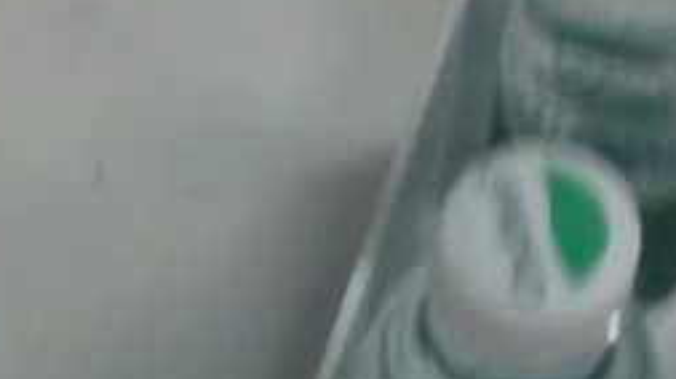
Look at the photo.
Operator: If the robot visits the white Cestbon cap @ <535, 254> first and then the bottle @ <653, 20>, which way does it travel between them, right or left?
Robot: Right.
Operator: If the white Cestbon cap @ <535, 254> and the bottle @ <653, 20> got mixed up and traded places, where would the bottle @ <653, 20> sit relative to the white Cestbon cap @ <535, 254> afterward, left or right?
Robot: Left.
